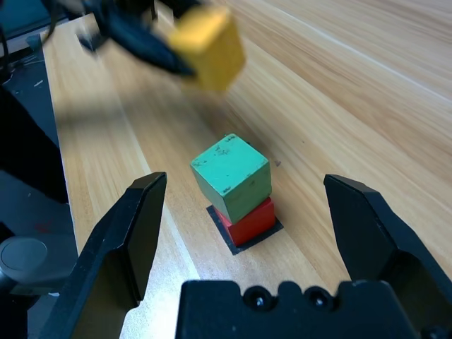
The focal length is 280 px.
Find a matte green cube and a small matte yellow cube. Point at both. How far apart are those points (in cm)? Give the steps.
Matte green cube: at (231, 172), depth ≈ 18.9 cm
Small matte yellow cube: at (205, 39), depth ≈ 18.3 cm
Difference in the image plane ≈ 9.0 cm
Depth difference = 18.9 - 18.3 = 0.6 cm
Total distance = √(difference in the image plane² + depth difference²) = √(9.0² + 0.6²) = 9.0 cm
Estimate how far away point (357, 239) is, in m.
0.099
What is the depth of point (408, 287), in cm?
7.7
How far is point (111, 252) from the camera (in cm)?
8.0
